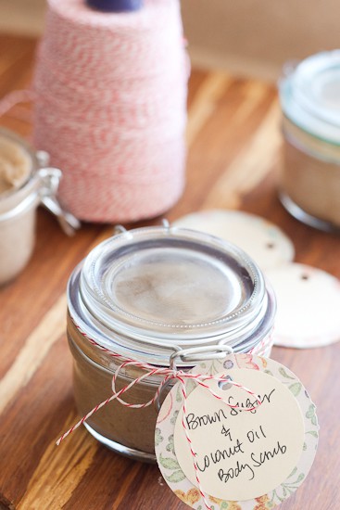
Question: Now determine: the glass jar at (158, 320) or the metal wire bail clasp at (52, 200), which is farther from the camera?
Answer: The metal wire bail clasp.

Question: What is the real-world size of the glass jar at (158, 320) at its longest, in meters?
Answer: 0.099 m.

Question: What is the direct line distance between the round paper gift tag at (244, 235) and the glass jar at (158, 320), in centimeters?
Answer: 17.5 cm.

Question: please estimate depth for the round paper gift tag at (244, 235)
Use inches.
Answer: 27.4 in.

